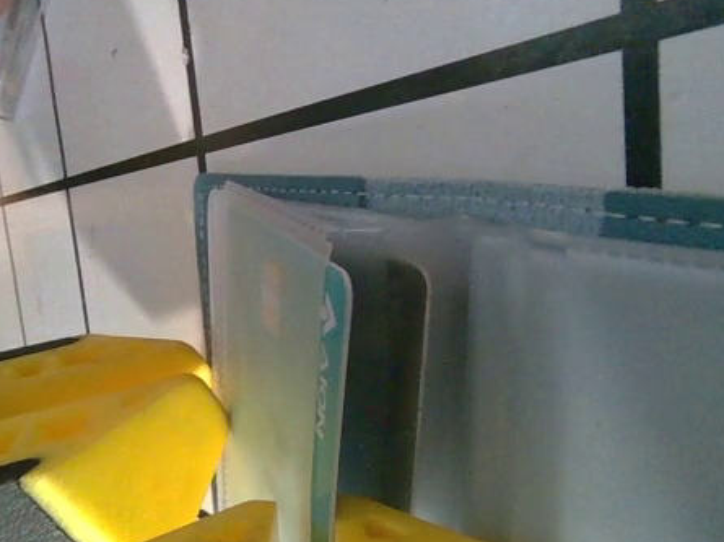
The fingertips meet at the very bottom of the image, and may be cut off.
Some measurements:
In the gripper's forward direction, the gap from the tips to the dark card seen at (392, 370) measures 0.6 inches.
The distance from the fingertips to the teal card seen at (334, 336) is 1.4 inches.
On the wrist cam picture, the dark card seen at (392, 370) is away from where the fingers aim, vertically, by 0.7 inches up.
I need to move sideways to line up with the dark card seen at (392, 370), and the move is 0.6 inches right.
